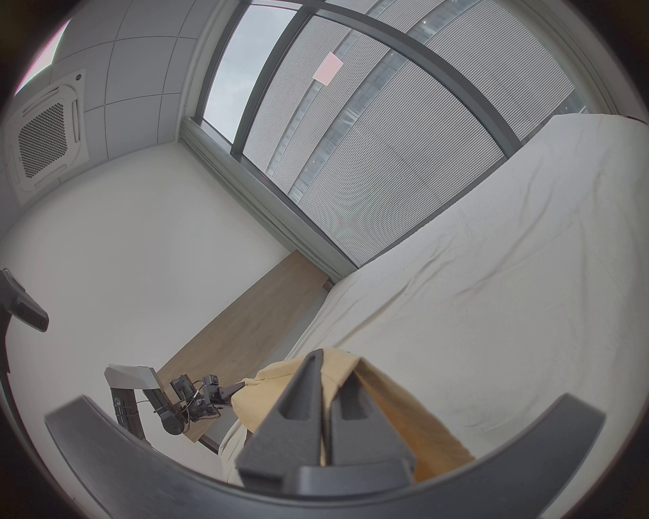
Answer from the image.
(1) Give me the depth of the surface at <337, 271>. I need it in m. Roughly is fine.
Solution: 1.46 m
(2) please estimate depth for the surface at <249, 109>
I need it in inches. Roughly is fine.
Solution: 45 in
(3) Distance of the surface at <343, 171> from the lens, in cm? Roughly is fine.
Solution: 116 cm
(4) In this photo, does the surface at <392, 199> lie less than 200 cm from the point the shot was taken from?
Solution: Yes
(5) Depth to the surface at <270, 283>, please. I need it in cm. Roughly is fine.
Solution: 125 cm
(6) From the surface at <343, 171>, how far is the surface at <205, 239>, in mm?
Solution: 1157 mm
